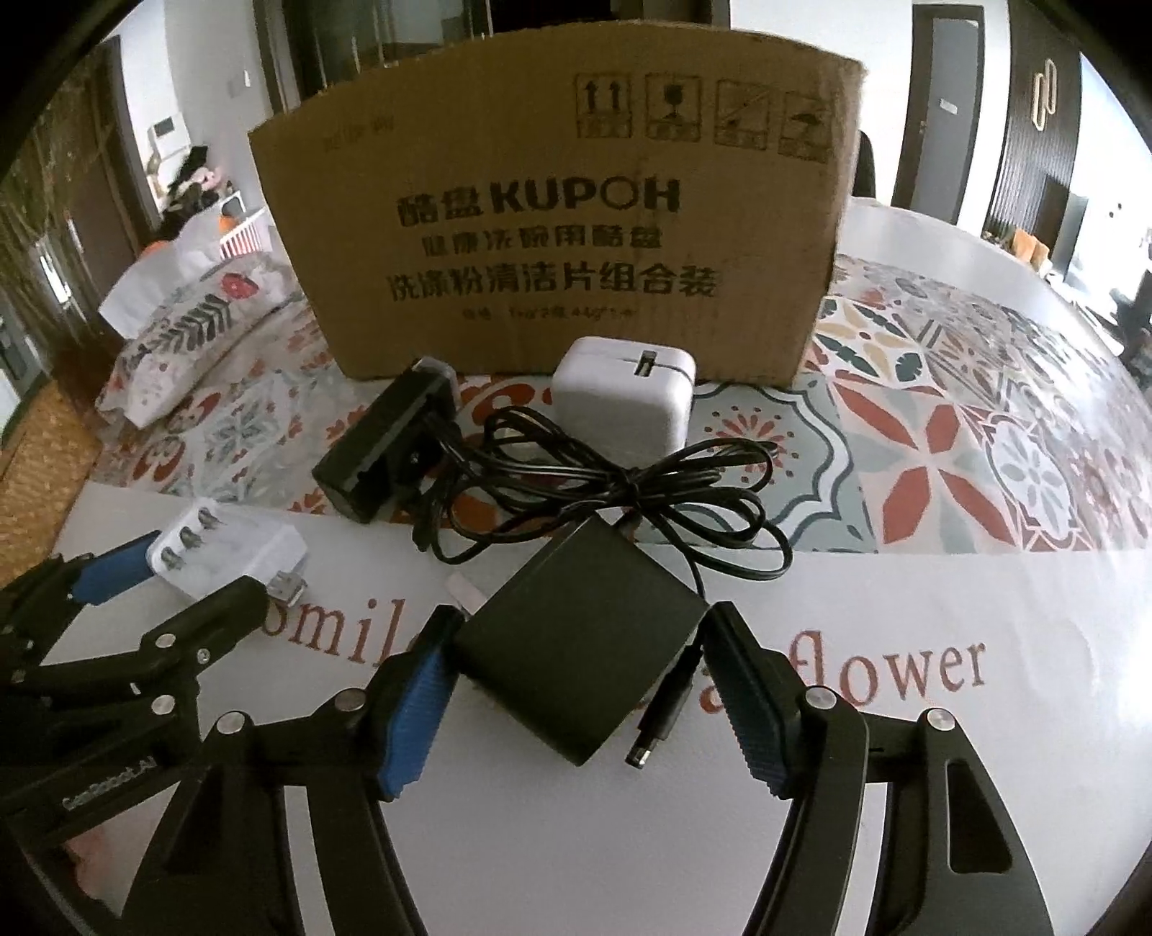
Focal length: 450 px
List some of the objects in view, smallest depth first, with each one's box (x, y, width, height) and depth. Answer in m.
black plug adapter: [452, 515, 256, 250]; 0.095 m
white charger: [552, 336, 144, 131]; 0.126 m
cardboard box: [251, 22, 612, 364]; 0.128 m
black plug adapter: [312, 358, 144, 165]; 0.148 m
white plastic basket: [220, 207, 51, 52]; 0.362 m

